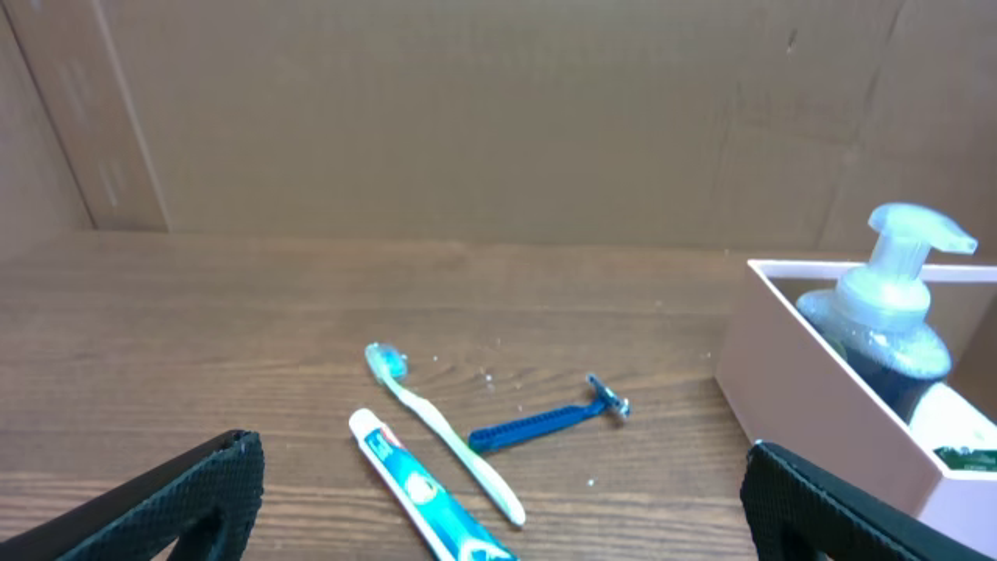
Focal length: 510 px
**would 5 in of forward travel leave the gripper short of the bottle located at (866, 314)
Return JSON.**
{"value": true}

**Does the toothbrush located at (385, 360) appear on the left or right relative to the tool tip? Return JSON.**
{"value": "left"}

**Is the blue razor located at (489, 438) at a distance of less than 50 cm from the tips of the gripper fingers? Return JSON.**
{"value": true}

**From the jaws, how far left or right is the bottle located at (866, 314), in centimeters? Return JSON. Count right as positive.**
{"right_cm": 19.1}

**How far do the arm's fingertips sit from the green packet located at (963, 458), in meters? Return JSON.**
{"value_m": 0.340}

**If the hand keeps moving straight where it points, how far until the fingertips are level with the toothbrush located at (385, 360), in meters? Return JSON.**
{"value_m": 0.248}

